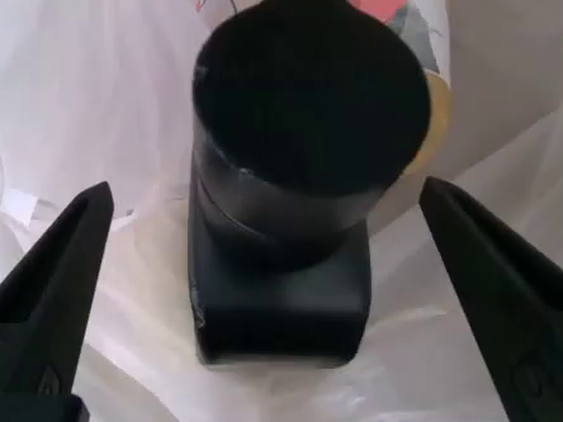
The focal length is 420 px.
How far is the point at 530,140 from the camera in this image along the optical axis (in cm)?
19.0

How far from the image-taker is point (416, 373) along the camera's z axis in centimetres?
16.3

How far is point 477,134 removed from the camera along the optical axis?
0.643 feet

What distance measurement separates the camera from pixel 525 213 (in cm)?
18.5

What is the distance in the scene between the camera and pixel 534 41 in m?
0.194

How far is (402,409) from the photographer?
15.8 cm

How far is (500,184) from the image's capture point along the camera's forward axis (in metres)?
0.188

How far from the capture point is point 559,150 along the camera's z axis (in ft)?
0.601

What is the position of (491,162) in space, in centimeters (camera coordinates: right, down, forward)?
(9.0, -2.1, 19.1)

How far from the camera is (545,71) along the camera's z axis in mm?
192
